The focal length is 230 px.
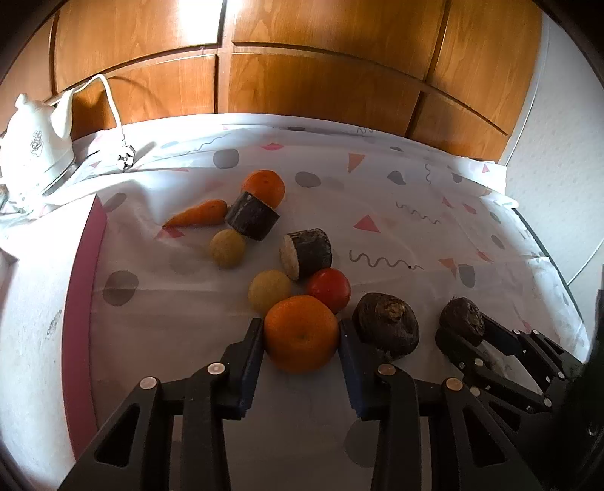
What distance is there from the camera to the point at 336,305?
14.1 centimetres

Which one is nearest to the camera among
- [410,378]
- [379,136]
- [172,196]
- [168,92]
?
[410,378]

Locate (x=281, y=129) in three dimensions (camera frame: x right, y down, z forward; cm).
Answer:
(-3.1, -22.5, 34.7)

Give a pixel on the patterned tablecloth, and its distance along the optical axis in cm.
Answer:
(396, 241), 21.2 cm

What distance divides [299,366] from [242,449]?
5.5 cm

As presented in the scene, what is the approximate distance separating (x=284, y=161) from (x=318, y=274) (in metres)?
0.17

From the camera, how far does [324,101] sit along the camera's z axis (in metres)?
0.34

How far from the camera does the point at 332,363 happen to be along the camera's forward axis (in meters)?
0.13

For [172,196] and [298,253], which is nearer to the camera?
[298,253]

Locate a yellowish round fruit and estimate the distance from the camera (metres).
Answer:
[268, 290], 0.135 metres

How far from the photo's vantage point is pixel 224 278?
0.500 feet

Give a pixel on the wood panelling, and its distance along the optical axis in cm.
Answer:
(321, 83), 31.4 cm

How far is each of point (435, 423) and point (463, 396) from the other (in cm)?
1.3

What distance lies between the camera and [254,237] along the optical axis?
0.17 metres

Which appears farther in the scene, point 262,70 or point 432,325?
point 262,70

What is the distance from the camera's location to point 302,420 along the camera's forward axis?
0.10m

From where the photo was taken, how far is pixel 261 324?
11.0cm

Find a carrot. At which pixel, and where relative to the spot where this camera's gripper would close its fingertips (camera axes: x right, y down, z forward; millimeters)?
(198,214), offset (-83, -74, 44)

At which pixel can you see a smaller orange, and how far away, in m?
(264,187), 0.188 m

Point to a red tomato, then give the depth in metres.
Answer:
[328, 289], 0.139 metres

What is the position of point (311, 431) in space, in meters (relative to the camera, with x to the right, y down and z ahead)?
(0.006, 0.088, 0.097)

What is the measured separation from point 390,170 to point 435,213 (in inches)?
3.47

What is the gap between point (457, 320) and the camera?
14.1 cm
